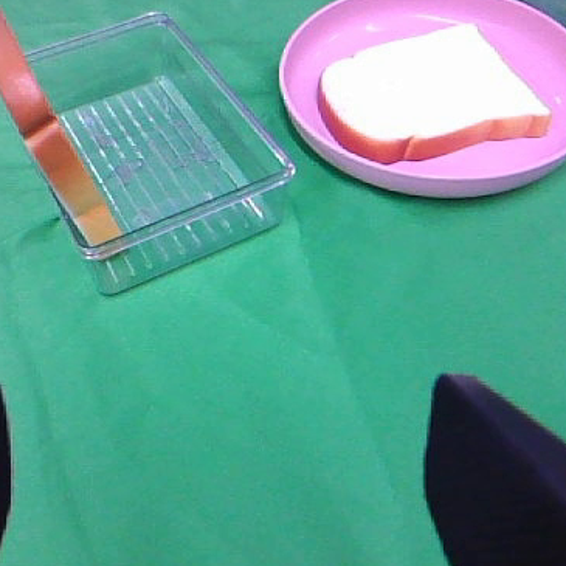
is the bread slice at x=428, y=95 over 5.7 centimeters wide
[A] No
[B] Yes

B

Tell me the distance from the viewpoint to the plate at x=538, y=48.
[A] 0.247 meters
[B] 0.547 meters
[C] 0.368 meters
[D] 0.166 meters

B

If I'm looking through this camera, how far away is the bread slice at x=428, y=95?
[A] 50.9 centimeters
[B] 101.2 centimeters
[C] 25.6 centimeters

A

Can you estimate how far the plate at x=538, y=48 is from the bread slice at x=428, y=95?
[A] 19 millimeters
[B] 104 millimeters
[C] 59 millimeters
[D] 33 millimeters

B

